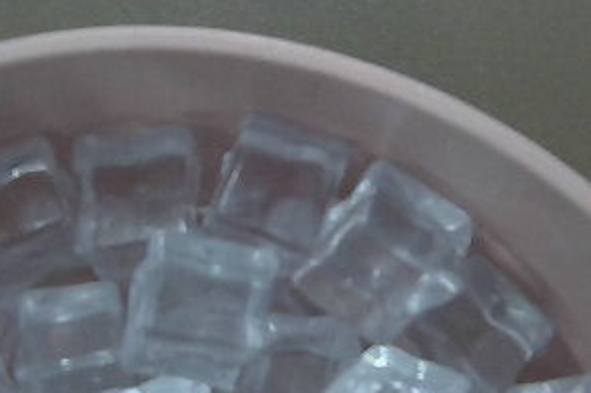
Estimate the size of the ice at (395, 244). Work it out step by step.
Physical span ≈ 3.4 cm
Edges: (346, 320), (431, 192)
Span in pixels = sqrt((431 - 346)^2 + (320 - 192)^2) = 154 px
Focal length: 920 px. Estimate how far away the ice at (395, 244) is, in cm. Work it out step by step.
Distance = focal length * physical span / span in pixels = 920 * 3.4 / 154 = 20.3 cm
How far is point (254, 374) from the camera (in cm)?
18.9
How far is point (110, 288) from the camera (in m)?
0.192
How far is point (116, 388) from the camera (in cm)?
18.9
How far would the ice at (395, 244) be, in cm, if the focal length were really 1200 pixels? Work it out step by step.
Distance = focal length * physical span / span in pixels = 1200 * 3.4 / 154 = 26.5 cm
